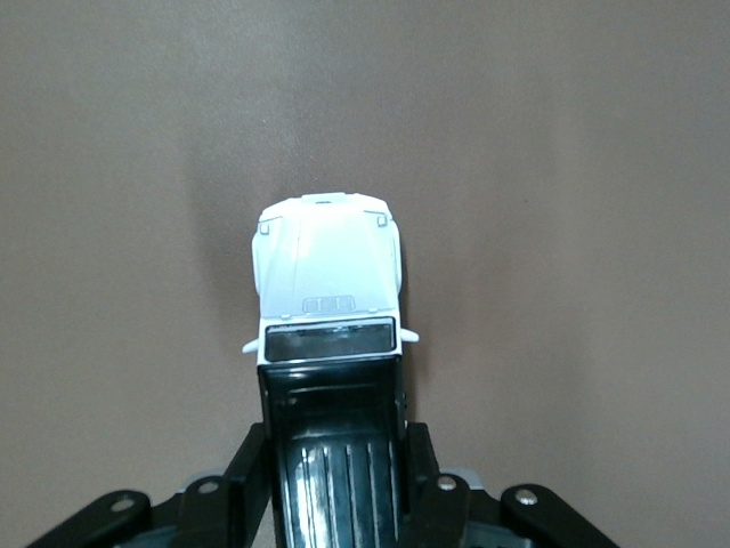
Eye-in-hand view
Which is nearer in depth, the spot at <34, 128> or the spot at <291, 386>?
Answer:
spot at <291, 386>
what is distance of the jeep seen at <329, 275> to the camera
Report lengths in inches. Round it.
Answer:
5
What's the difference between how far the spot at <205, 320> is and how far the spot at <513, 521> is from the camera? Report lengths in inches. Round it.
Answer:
3
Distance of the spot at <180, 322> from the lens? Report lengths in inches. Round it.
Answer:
7
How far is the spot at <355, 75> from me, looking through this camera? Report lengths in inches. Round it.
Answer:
7
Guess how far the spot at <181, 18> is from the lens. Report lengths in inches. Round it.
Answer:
6
